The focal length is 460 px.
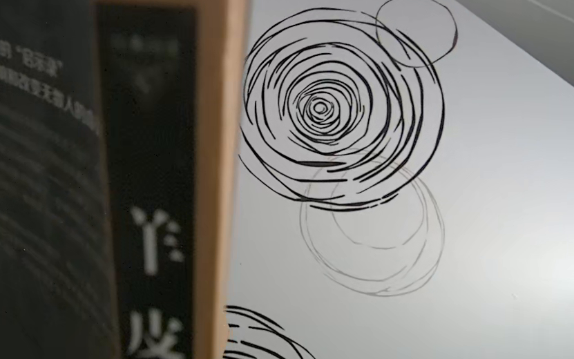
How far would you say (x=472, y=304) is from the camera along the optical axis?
0.75 meters

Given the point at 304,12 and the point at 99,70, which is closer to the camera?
the point at 99,70

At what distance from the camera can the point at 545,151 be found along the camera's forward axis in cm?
77.9

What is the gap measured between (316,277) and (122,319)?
698 millimetres

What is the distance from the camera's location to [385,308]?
29.30 inches

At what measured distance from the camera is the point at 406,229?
2.485 ft

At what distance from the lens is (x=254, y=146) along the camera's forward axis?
763 mm

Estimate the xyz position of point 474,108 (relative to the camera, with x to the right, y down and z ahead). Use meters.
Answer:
(0.270, -0.105, 0.783)

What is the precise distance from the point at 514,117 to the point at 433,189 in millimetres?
156

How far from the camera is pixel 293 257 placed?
0.75m

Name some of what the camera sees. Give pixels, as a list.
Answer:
- dark brown book (1, 137)

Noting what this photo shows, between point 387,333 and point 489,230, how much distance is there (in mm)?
199

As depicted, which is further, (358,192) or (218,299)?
(358,192)

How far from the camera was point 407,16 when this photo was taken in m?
0.80

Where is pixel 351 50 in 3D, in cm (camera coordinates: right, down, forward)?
(9.7, -19.8, 78.6)

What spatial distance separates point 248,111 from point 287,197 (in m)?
0.14

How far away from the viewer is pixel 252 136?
76.4 cm

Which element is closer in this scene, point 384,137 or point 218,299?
point 218,299
